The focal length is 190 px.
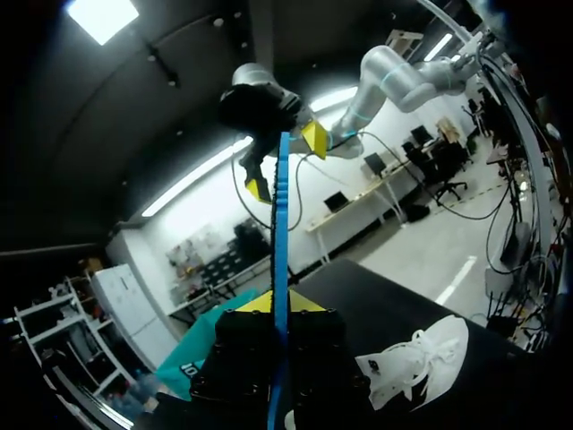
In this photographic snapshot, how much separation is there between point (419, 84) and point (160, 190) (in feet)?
11.366

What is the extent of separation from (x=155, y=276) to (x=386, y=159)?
504.9 centimetres

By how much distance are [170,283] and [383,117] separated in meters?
5.636

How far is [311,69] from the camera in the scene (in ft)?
9.414

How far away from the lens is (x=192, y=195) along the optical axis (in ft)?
10.534

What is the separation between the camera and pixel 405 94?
299 mm

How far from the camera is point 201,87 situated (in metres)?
1.994

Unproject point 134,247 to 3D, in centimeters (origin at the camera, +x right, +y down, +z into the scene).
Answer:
(-285.7, 52.5, 268.2)

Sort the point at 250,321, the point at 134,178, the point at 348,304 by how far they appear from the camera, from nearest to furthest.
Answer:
the point at 250,321
the point at 348,304
the point at 134,178

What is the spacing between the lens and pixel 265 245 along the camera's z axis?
2.835m

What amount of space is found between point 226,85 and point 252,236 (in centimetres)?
241.8

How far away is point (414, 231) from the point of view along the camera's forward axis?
2.150 meters

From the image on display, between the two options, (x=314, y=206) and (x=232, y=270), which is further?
(x=314, y=206)

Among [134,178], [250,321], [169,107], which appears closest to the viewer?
[250,321]

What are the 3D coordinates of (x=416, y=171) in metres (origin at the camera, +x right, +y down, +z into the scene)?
(2.740, -1.016, 3.214)

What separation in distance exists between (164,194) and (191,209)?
0.662m

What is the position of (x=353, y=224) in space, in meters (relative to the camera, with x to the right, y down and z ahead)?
(1.201, 0.084, 3.279)

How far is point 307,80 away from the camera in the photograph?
9.487 ft

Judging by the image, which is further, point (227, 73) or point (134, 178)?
point (134, 178)

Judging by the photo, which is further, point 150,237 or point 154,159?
point 150,237

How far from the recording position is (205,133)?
2.798 metres

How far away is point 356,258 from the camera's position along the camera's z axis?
2.622 metres

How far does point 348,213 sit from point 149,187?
3651 millimetres
